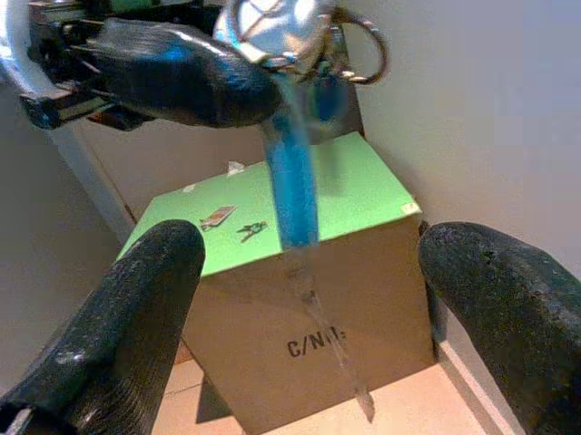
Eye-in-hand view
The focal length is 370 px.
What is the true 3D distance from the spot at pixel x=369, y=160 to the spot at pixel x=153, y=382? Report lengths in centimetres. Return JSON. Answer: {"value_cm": 74.0}
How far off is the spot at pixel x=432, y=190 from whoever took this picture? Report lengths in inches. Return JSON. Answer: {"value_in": 23.9}
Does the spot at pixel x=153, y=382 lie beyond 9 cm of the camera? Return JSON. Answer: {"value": false}
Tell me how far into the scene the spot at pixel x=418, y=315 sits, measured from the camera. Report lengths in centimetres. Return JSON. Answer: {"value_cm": 74.3}
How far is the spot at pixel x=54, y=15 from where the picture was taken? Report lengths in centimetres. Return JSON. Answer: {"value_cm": 12.2}
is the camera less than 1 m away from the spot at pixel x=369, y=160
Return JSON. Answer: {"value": true}
